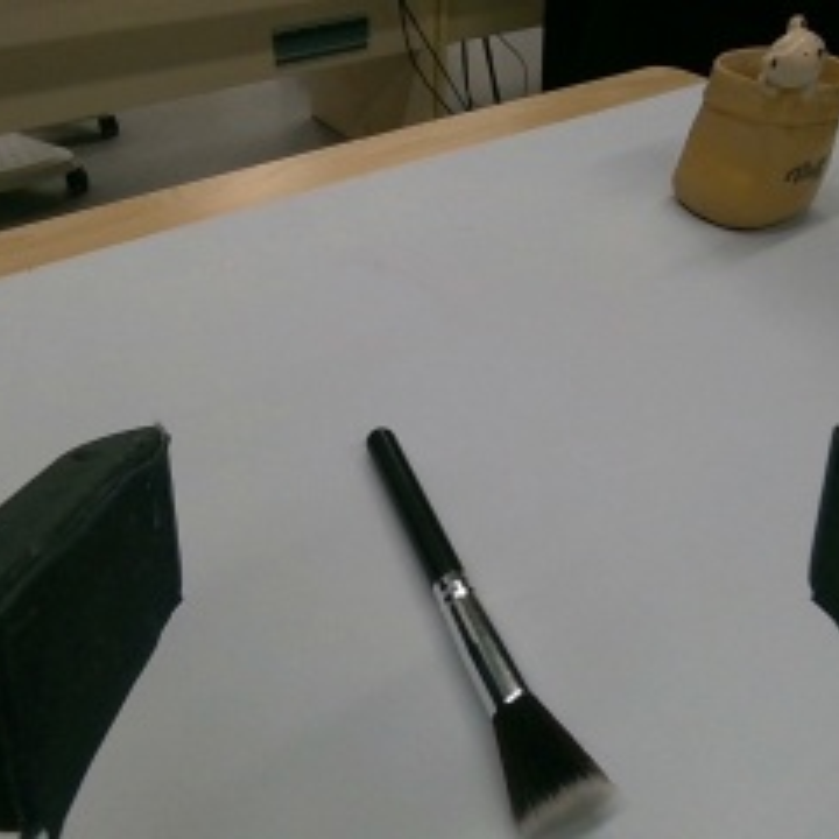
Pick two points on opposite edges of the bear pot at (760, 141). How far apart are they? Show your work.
True span ≈ 7.5 cm
Opposite edges: (704, 100), (835, 148)
Span in pixels = √((835 − 704)² + (148 − 100)²) = 140 px
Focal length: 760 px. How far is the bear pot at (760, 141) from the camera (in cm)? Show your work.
Depth = focal length × true span ÷ span in pixels = 760 × 7.5 ÷ 140 = 40.7 cm
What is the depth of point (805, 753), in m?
0.205
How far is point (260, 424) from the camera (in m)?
0.304
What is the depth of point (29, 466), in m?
0.285
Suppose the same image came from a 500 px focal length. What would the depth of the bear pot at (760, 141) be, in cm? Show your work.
Depth = focal length × true span ÷ span in pixels = 500 × 7.5 ÷ 140 = 26.8 cm
